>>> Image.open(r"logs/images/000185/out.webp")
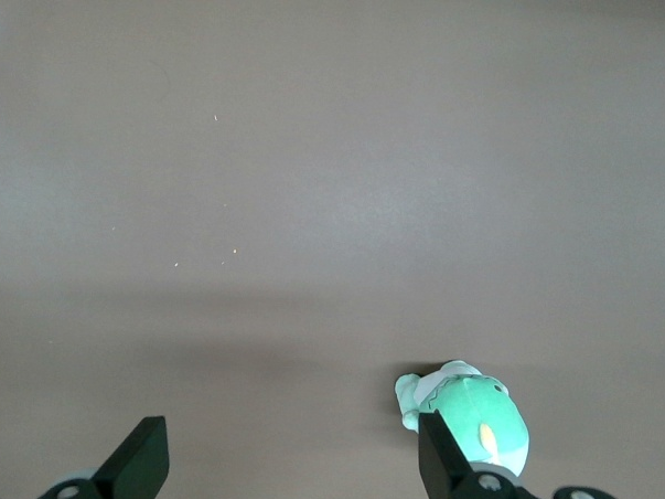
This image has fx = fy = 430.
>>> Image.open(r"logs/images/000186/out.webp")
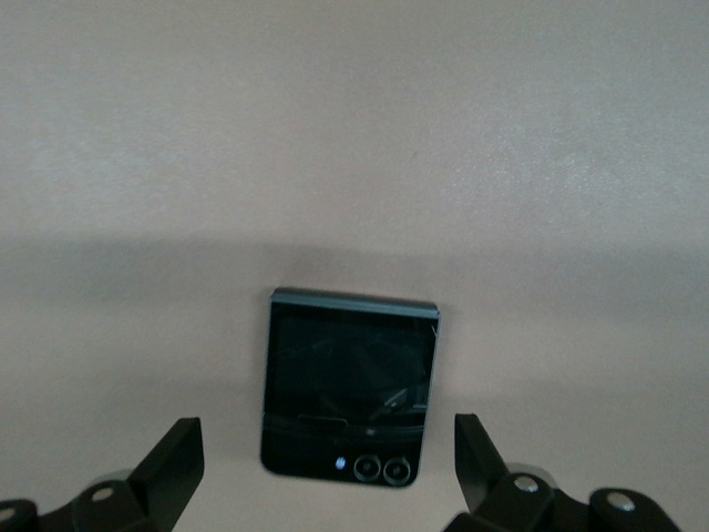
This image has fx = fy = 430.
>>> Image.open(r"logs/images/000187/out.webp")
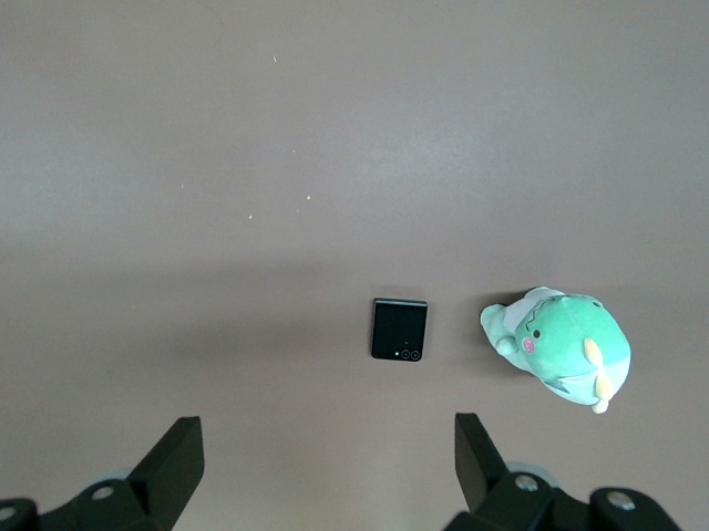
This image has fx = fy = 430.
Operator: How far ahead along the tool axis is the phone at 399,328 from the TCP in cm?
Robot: 41.4 cm
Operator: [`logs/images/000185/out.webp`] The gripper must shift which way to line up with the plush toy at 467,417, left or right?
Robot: right
